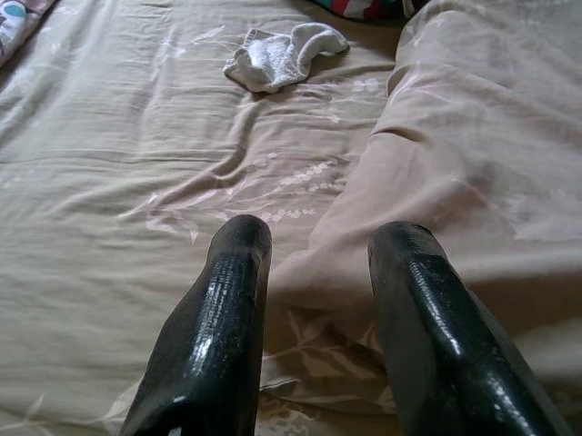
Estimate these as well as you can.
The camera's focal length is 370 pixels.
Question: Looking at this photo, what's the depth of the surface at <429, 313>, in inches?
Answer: 2.5 inches or so.

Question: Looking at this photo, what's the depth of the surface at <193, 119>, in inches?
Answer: 18.5 inches or so.

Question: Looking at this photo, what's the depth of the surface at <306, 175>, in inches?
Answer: 16.1 inches or so.

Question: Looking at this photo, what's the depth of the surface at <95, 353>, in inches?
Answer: 11.3 inches or so.

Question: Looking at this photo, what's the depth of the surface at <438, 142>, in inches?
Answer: 11.2 inches or so.

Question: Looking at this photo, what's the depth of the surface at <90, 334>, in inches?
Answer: 11.7 inches or so.

